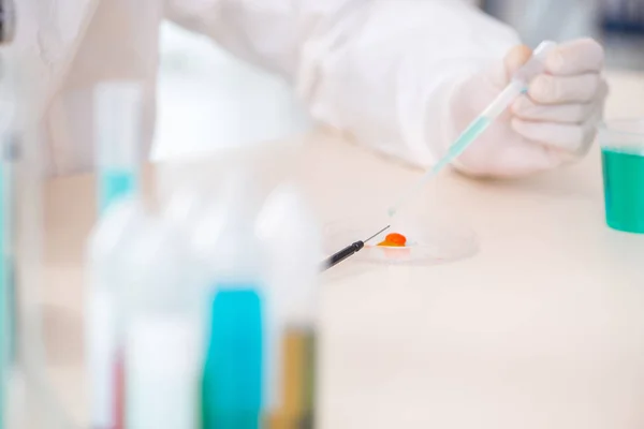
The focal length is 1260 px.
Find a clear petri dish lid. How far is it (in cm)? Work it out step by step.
Pixel: (416, 233)
Edges: (324, 237), (478, 241)
Size in the image = √((478 - 324)² + (241 - 237)²) = 154 px
Real size ≈ 8.8 cm
Depth = focal length × real size / size in the image = 1260 × 8.8 / 154 = 72.0 cm
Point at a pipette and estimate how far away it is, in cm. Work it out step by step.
Pixel: (483, 120)
Edges: (391, 217), (556, 45)
Size in the image = √((556 - 391)² + (217 - 45)²) = 238 px
Real size ≈ 14.4 cm
Depth = focal length × real size / size in the image = 1260 × 14.4 / 238 = 76.2 cm
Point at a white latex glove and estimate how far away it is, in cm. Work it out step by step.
Pixel: (535, 112)
Edges: (455, 164), (602, 68)
Size in the image = √((602 - 455)² + (164 - 68)²) = 176 px
Real size ≈ 11.1 cm
Depth = focal length × real size / size in the image = 1260 × 11.1 / 176 = 79.5 cm
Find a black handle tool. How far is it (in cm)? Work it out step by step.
Pixel: (350, 251)
Edges: (323, 267), (391, 225)
Size in the image = √((391 - 323)² + (267 - 225)²) = 80 px
Real size ≈ 4.3 cm
Depth = focal length × real size / size in the image = 1260 × 4.3 / 80 = 67.7 cm
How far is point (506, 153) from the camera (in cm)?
80.8
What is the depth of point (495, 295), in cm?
64.6
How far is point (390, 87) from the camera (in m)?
0.912
